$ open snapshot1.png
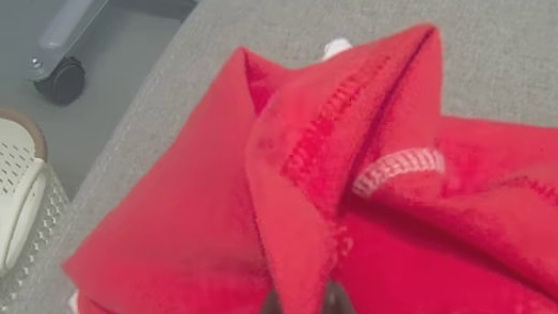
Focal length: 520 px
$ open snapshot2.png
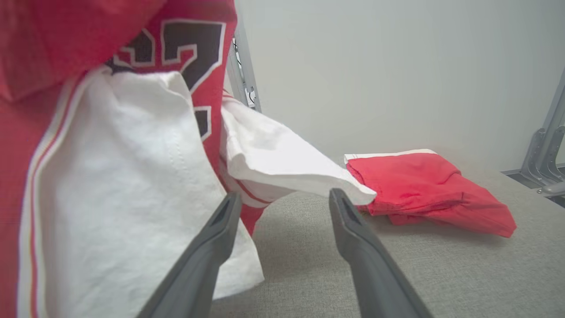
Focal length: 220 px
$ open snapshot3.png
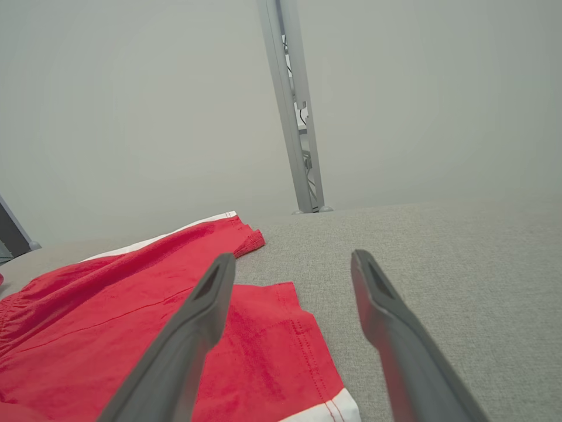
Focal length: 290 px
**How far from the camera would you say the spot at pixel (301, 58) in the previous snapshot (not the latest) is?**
0.610 metres

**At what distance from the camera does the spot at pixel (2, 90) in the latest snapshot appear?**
0.752 metres

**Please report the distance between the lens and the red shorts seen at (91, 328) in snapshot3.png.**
0.271 metres

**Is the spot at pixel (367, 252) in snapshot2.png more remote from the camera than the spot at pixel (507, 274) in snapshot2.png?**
no

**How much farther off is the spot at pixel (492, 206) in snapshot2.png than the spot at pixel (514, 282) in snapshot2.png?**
0.032 metres

